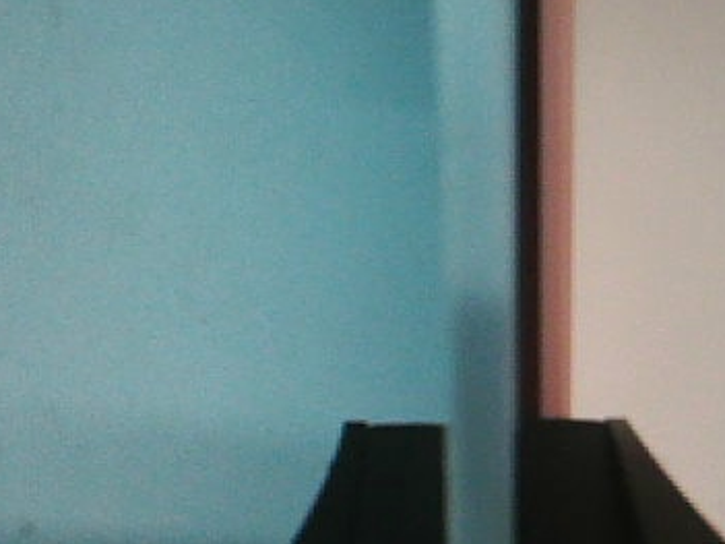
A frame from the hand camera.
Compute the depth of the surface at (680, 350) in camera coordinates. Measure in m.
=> 0.215 m
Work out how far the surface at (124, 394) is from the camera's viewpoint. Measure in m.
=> 0.204 m
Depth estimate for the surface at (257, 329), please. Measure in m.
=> 0.200 m
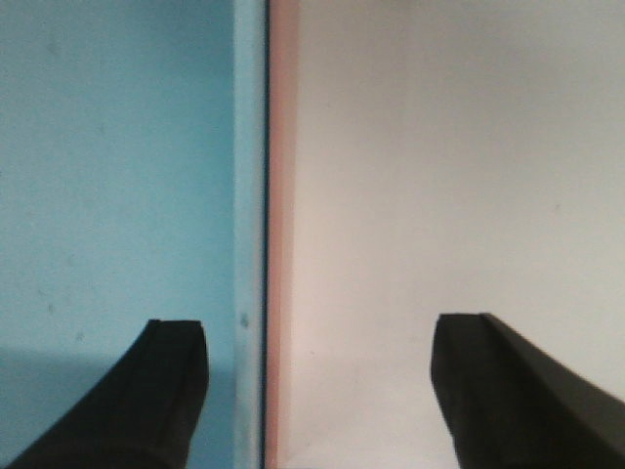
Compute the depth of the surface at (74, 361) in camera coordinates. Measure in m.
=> 0.234 m
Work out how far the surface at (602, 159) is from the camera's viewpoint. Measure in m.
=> 0.204 m
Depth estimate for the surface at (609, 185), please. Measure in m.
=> 0.206 m
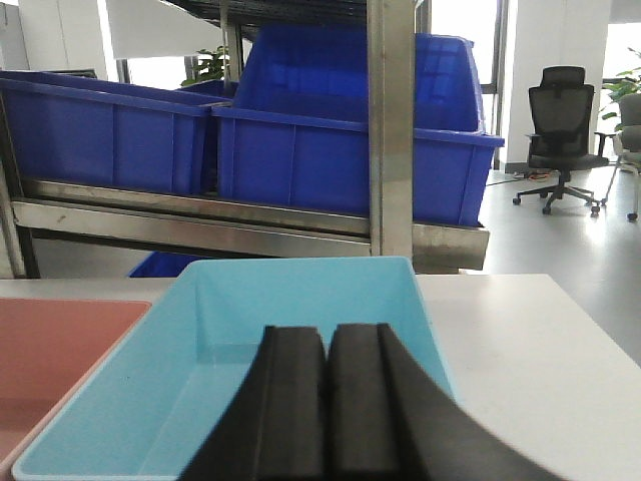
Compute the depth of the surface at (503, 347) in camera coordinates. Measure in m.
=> 0.571 m
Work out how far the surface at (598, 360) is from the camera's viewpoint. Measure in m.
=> 0.535 m
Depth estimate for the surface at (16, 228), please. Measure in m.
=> 0.780 m
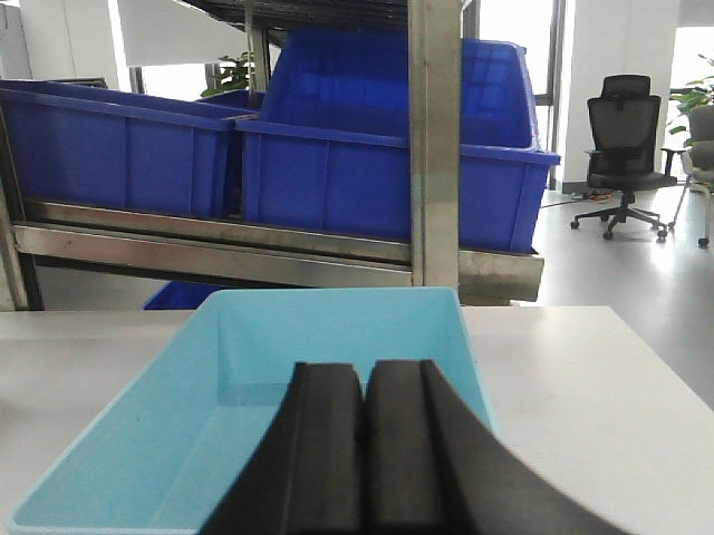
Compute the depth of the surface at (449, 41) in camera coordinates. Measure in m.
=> 0.638 m
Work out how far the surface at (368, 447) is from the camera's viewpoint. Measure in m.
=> 0.086 m
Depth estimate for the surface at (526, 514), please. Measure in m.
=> 0.064 m
